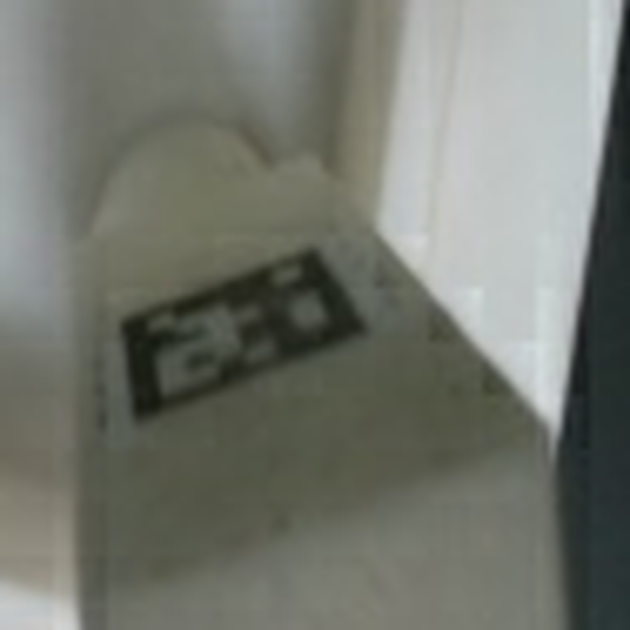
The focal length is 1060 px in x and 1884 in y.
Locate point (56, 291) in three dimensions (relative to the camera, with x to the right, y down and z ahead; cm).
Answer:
(-3.8, -0.2, 15.3)

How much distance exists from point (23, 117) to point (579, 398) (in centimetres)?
9.0

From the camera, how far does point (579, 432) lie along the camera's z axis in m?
0.176

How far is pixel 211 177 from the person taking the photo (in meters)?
0.153

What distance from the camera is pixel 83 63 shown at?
5.91 inches

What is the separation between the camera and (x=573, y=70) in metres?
0.139

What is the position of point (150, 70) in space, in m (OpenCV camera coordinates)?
(-0.024, -0.020, 0.153)

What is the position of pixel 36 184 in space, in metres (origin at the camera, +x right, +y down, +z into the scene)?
(-0.041, -0.011, 0.151)

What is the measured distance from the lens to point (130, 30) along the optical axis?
15.1cm

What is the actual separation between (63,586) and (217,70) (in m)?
0.050

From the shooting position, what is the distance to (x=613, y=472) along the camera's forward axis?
7.02 inches

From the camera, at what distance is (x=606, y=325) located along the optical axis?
0.175 meters

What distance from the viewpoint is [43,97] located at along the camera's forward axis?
0.149 m

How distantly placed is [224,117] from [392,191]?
3.0 centimetres

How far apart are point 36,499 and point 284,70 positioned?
5.2cm

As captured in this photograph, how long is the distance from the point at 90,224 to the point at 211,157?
0.019 m

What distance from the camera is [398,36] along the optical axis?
0.137 meters

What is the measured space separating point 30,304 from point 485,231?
0.065 m
